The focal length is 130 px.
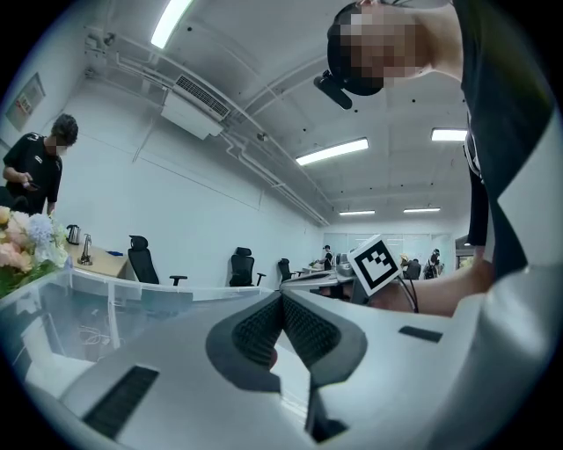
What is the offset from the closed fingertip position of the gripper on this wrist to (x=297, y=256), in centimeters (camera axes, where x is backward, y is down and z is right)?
(-426.9, 100.0, 52.3)

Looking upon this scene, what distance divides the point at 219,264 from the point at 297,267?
2.757m

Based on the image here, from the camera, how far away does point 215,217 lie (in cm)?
228.7

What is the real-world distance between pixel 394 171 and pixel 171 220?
5274 mm

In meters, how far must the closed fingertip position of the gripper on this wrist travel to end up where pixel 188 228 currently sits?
2.369

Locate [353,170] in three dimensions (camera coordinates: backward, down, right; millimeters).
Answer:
(-3410, -1568, 2054)

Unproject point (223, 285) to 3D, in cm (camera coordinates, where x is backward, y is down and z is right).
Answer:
(-232.8, 117.2, -112.7)

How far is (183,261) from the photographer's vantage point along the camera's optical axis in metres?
1.816

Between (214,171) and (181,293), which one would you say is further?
(214,171)

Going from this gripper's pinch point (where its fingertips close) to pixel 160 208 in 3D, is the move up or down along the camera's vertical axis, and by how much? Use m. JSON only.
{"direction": "up", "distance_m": 0.298}

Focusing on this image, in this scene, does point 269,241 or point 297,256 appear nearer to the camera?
point 269,241

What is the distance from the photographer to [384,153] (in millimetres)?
2462

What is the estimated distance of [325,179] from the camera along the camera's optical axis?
4.128m

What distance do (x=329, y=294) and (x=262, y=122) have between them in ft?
9.820

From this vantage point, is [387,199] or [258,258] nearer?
[258,258]

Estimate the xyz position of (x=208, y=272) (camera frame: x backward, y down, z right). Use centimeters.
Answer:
(-211.9, 85.8, -132.1)

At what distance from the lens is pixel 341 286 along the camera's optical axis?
0.169 m

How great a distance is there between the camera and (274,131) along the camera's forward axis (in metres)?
2.442

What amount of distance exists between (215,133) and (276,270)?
336.7cm

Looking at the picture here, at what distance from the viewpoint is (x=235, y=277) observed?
2253 mm

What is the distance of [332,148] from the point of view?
1753 millimetres

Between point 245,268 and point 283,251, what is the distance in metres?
1.507

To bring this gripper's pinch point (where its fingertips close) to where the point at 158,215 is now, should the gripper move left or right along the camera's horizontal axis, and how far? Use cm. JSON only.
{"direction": "left", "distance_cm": 183.1}

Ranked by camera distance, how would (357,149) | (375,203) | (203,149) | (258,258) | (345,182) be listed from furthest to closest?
(375,203) > (345,182) > (258,258) > (203,149) > (357,149)

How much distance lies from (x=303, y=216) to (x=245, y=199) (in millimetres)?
2536

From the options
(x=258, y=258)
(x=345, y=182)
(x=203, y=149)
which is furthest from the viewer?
(x=345, y=182)

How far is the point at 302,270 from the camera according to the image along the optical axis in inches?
180.42
